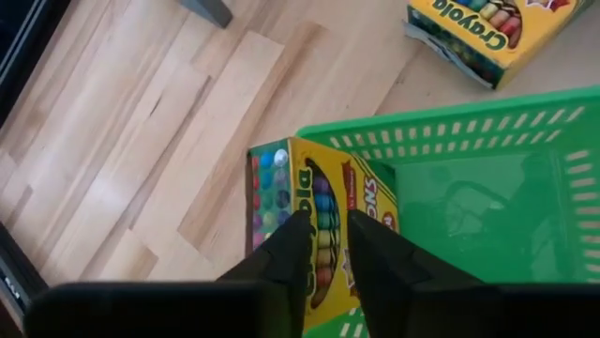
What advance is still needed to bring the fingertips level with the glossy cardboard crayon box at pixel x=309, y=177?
0.8 centimetres.
